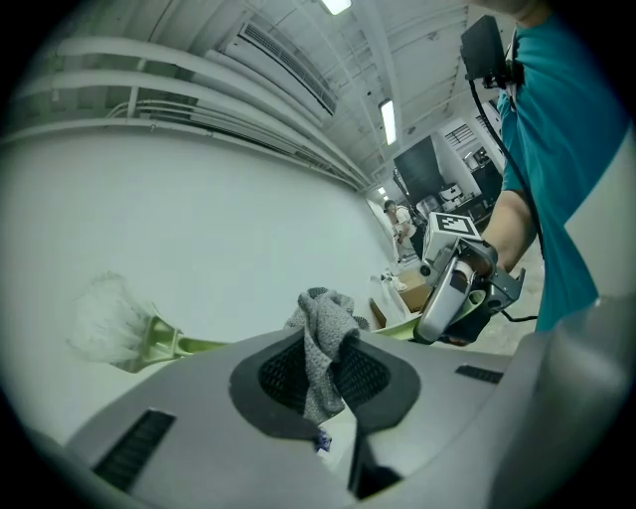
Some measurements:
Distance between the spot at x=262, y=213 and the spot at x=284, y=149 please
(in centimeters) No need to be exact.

103 centimeters

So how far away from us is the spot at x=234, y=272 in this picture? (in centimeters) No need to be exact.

65 centimeters

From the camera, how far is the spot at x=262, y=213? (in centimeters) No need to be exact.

97 centimeters

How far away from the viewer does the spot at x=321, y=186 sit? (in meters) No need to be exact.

2.05 meters

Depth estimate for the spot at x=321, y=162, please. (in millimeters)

2031 millimeters

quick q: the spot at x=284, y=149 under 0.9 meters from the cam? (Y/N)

N

